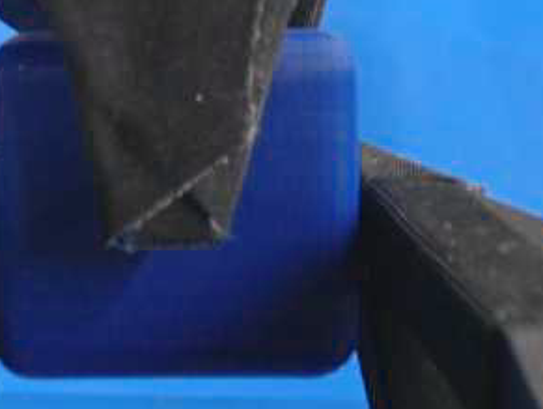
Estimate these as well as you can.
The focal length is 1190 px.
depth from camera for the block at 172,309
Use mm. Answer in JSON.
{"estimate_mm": 127}
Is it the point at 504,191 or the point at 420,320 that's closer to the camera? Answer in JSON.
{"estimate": "point at 420,320"}
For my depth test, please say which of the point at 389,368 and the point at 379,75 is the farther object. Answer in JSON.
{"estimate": "point at 379,75"}
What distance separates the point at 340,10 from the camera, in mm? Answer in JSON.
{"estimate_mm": 589}
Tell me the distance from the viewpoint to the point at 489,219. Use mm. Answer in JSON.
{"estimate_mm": 126}
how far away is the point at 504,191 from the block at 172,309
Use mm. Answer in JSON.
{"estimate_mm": 416}
